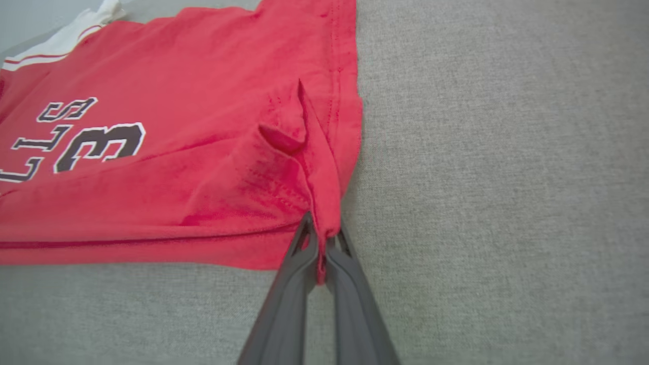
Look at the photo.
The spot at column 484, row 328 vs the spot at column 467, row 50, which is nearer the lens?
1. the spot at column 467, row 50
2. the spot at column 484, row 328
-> 2
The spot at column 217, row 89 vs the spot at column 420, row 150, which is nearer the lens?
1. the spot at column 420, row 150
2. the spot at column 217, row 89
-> 1
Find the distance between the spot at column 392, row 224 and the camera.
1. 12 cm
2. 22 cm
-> 1
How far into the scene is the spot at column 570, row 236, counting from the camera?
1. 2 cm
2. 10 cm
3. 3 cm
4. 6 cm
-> 2
